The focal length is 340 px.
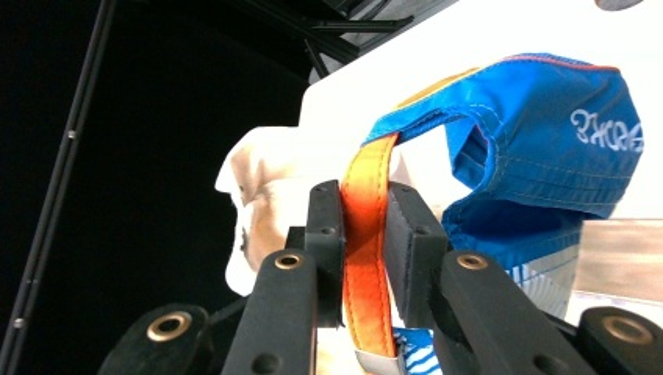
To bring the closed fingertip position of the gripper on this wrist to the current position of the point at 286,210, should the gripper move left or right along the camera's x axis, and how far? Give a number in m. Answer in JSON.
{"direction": "left", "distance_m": 0.043}

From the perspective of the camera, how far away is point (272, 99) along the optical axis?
1.501m

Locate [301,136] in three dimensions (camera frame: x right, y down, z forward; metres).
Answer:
(-0.023, -0.039, 0.264)

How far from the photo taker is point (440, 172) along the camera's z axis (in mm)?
413

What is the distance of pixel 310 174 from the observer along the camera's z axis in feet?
0.887

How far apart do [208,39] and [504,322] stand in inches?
57.82

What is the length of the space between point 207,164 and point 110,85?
398 millimetres

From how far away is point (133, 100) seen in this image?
1.122m

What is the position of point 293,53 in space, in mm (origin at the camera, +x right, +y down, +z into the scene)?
(-176, -623, 1585)

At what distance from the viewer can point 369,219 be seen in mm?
105

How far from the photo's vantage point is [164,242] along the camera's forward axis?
118.2 cm

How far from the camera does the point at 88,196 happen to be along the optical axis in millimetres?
1030

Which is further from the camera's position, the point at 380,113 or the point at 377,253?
the point at 380,113

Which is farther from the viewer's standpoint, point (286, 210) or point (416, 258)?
point (286, 210)

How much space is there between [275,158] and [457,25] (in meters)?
0.330

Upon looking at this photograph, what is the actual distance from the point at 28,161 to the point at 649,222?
1.282 metres

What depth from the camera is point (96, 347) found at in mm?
1041

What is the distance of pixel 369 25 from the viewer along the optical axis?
1.500 m

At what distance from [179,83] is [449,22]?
1.060 m

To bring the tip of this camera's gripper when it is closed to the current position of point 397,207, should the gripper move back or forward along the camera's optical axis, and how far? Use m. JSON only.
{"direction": "back", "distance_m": 0.024}

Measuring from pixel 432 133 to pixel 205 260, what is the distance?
109.1 centimetres

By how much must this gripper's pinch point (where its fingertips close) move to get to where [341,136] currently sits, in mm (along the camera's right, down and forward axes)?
(0, -46, 157)

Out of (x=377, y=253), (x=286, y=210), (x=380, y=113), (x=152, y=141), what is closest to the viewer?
(x=377, y=253)

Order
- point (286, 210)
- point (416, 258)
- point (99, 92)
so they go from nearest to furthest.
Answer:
1. point (416, 258)
2. point (286, 210)
3. point (99, 92)

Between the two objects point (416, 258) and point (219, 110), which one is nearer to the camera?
point (416, 258)

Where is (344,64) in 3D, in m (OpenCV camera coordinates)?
(0.068, -0.601, 1.666)

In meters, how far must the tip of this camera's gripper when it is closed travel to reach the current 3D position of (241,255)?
0.136
